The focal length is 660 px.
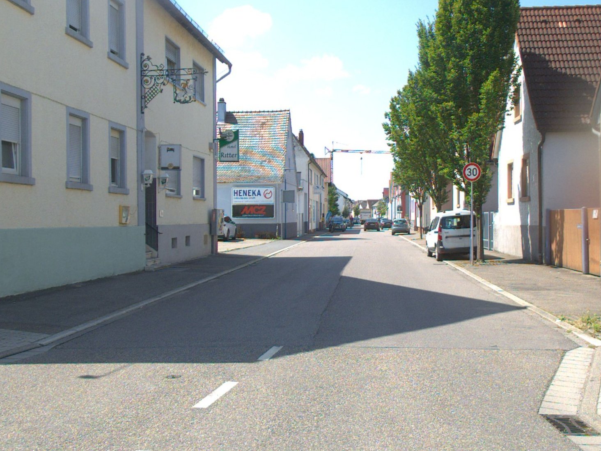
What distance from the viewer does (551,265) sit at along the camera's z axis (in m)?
20.1

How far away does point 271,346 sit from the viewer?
8242mm

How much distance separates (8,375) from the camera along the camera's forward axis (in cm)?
701

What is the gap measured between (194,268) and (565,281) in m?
11.0

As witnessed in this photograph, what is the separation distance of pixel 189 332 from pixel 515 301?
642 centimetres

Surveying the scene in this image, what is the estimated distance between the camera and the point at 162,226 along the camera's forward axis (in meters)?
21.5

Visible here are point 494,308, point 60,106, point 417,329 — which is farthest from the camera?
point 60,106

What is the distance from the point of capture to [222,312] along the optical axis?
37.1 feet

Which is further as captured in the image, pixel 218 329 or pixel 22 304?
pixel 22 304

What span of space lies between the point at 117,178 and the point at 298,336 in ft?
36.9

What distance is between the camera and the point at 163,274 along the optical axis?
60.8 ft

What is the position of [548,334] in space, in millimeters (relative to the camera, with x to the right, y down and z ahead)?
(3359, 1403, 8931)

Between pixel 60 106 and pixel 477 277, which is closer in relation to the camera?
pixel 60 106

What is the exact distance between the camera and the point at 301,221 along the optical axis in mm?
59615

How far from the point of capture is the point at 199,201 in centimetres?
2599

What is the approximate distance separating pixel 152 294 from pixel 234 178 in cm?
3406

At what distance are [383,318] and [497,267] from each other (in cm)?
1077

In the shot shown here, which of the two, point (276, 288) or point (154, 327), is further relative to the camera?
point (276, 288)

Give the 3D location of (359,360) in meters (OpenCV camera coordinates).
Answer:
(0.65, 1.42, 7.36)

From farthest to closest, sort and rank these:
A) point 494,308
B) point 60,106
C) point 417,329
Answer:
point 60,106 > point 494,308 > point 417,329

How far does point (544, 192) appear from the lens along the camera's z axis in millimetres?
21427

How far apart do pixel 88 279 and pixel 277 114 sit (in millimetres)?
36336

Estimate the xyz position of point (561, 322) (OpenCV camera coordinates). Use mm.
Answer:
(3898, 1383, 9851)
